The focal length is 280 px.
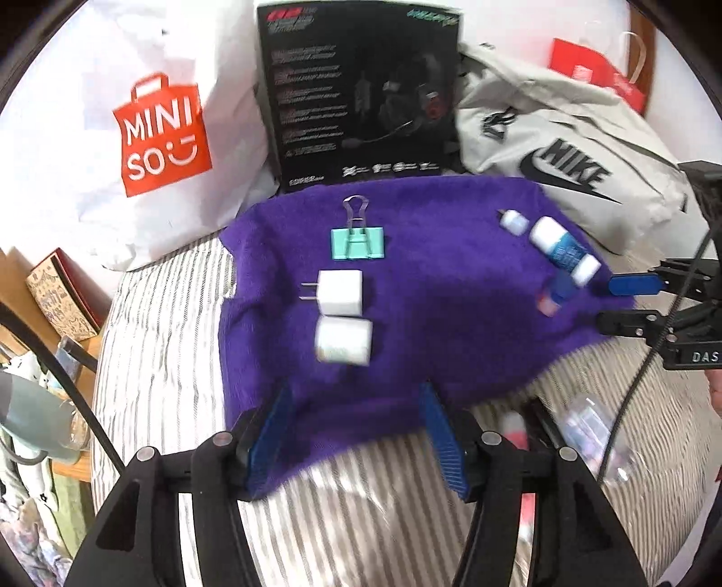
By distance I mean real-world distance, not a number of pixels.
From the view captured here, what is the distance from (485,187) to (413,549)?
1.105 feet

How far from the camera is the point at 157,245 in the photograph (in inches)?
8.82

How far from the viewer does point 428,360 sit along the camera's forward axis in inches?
7.11

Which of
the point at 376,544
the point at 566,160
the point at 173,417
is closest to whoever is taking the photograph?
the point at 376,544

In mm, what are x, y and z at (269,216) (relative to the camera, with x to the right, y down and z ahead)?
(-80, -89, 233)

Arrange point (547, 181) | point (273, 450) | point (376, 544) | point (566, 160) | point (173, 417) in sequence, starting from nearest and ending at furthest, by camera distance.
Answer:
point (273, 450) → point (376, 544) → point (173, 417) → point (566, 160) → point (547, 181)

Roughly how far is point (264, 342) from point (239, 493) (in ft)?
0.35

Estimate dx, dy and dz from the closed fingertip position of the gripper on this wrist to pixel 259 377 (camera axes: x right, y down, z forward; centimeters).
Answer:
(-5.3, 0.0, 1.1)

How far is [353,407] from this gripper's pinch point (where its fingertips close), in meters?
0.01

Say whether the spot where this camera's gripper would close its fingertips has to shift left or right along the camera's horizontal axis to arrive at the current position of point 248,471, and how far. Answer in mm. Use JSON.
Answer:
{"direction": "left", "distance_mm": 31}

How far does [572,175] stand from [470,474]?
347 millimetres

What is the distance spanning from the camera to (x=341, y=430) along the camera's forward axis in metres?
0.14

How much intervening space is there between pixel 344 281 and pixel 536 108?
0.33 m

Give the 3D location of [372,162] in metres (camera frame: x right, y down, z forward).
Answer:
(0.018, -0.178, 0.293)

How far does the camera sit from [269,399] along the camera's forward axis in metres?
0.10

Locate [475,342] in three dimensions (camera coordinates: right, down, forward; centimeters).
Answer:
(8.6, 2.1, 18.7)

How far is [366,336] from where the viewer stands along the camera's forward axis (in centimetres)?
16.3

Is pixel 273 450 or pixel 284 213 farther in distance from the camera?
pixel 284 213

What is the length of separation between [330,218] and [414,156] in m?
0.15

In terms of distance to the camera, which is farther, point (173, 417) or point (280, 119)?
point (280, 119)

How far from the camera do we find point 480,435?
0.07 m

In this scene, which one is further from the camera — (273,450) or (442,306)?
(442,306)

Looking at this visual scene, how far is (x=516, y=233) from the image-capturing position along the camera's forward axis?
248 mm

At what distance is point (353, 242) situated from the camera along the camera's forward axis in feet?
0.74

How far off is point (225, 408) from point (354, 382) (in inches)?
3.18

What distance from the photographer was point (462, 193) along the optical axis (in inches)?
10.44

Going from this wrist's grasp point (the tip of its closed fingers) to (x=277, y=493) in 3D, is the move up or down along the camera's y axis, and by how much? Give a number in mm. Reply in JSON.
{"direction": "down", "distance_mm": 75}
